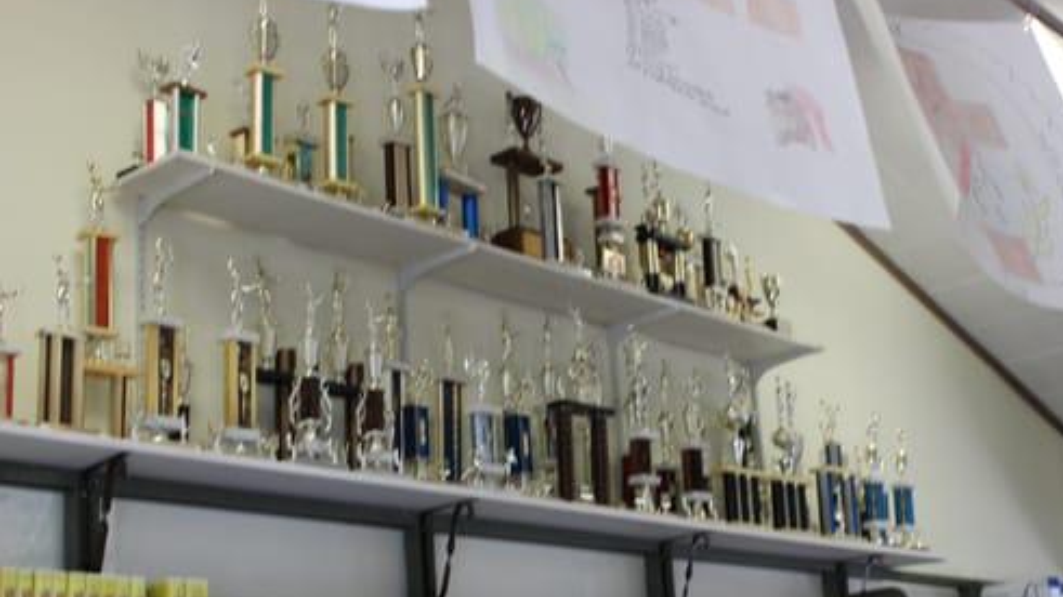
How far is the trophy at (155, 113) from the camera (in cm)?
340.4
